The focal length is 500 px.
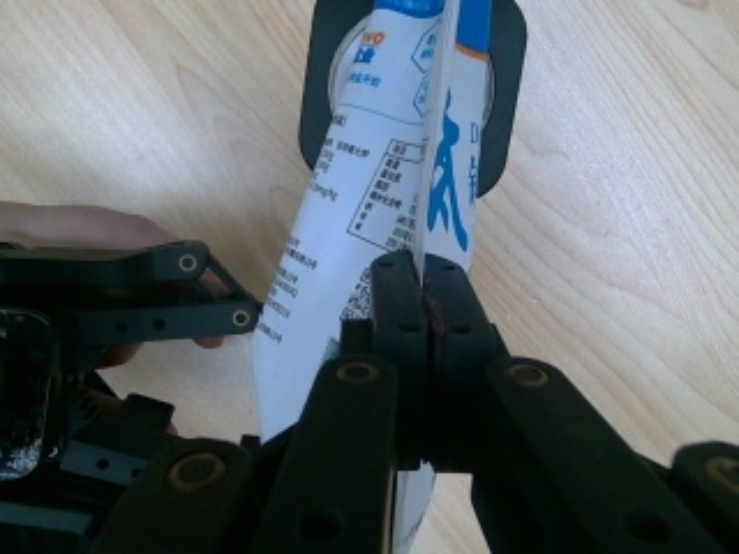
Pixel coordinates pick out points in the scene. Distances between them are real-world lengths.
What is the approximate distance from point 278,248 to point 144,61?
11.4 centimetres

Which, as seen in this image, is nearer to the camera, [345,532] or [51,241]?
[345,532]

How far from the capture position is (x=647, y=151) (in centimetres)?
25.3

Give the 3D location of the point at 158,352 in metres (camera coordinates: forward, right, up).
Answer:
(0.271, -0.114, -0.041)

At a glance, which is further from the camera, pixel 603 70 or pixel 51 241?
pixel 603 70

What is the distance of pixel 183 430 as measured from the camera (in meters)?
0.278

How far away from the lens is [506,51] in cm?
16.9

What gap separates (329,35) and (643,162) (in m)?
0.177

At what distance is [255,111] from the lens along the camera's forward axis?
253 mm

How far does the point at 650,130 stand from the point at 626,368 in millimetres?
125

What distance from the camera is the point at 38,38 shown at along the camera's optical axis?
9.82 inches

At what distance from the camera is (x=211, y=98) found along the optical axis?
252 mm

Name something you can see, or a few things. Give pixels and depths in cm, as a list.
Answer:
- pouch (345, 231): 13.4 cm
- black holder (506, 70): 17.1 cm

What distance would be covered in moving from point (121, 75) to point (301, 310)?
0.190 metres

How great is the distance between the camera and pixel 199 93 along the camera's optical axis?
0.827 feet

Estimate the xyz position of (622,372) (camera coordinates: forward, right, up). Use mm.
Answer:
(270, 137, -52)

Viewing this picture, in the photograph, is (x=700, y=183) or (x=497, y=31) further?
(x=700, y=183)

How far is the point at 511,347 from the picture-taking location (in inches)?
10.59
